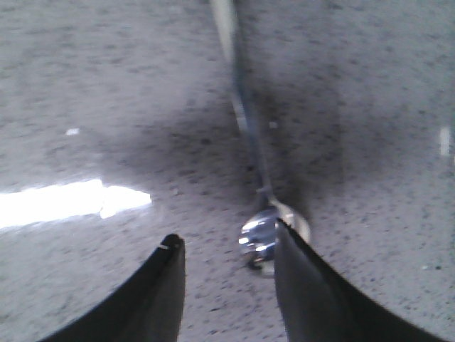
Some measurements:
Question: How deep is the spoon located at (x=258, y=234) relative to the fingertips, in the gripper's pointing direction?
Answer: 2.5 inches.

Question: Should the end effector go left or right so it's aligned with the spoon located at (x=258, y=234)?
Answer: Right.

